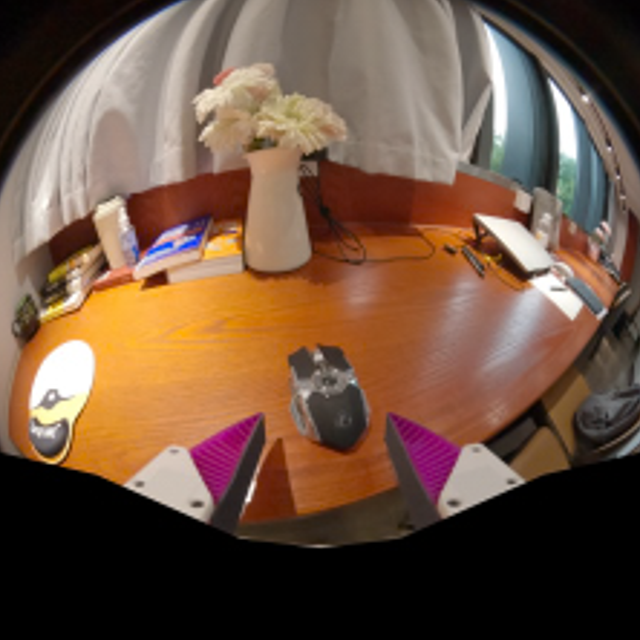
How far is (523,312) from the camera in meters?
0.384

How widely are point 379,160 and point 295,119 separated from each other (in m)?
0.235

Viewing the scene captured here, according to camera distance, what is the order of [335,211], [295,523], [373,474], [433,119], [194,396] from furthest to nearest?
[295,523] → [335,211] → [433,119] → [194,396] → [373,474]

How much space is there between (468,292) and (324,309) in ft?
0.947

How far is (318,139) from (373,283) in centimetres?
25.4

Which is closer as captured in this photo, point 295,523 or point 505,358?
point 505,358

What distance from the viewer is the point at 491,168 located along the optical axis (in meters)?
0.692

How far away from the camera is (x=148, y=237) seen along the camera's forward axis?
523mm

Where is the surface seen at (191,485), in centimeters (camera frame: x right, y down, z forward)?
(-4.9, 6.3, 7.0)

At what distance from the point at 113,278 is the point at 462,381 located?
0.668 meters

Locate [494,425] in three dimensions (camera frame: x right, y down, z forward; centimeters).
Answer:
(19.9, 12.0, 21.6)

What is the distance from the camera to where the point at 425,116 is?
0.394 metres

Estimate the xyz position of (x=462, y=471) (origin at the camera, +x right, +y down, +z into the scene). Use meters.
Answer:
(0.059, 0.063, 0.077)

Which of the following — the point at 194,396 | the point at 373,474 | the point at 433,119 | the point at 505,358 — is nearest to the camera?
the point at 373,474

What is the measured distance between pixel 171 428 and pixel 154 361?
0.109 metres

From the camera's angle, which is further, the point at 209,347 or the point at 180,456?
the point at 209,347

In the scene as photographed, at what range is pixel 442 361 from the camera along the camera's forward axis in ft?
0.966

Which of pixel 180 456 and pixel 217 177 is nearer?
pixel 180 456

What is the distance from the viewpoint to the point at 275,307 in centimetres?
37.2

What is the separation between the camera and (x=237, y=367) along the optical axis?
0.282m

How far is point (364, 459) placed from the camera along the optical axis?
20.2cm

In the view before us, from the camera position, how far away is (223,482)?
0.081 metres

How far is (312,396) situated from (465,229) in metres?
0.854
